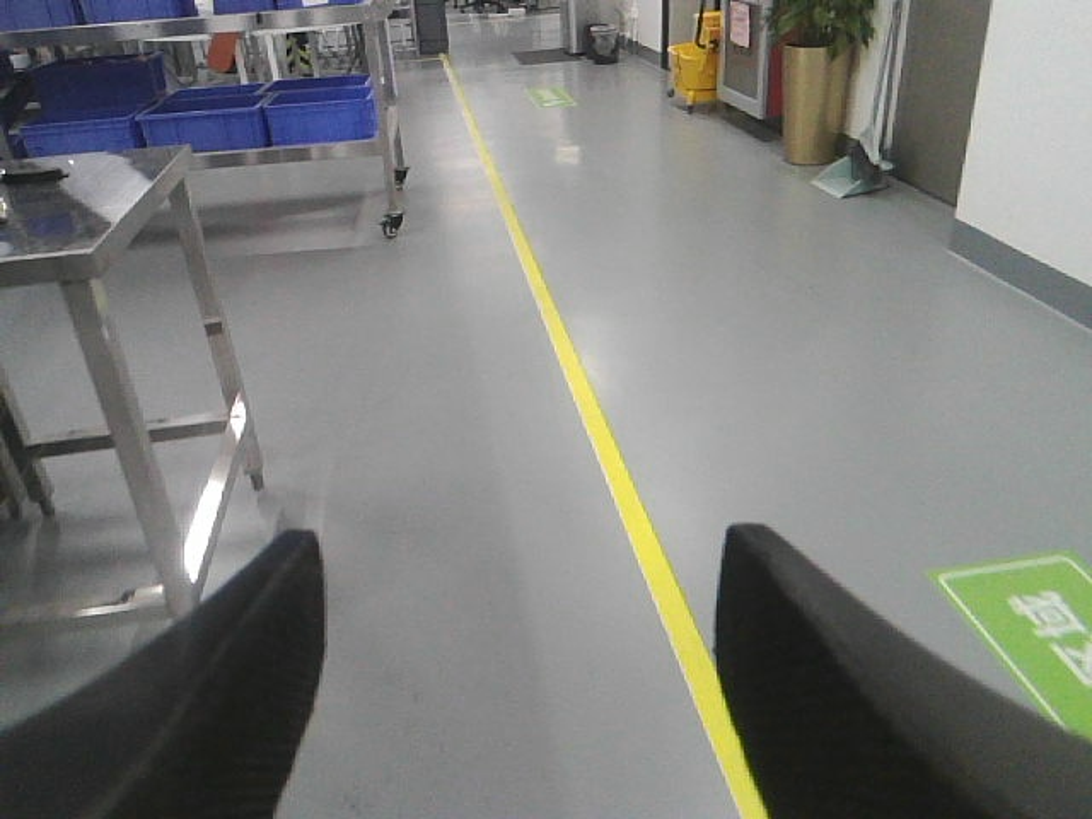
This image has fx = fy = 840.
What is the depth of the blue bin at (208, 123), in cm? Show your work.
True span ≈ 46.7 cm
Edge pixels: (141, 126), (265, 122)
Span in pixels = √((265 - 141)² + (126 - 122)²) = 124 px
Distance from the camera = focal length · true span / span in pixels = 840 · 46.7 / 124 = 316.4 cm
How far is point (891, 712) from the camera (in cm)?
7.5
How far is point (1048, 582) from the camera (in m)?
1.532
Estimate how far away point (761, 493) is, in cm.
180.5
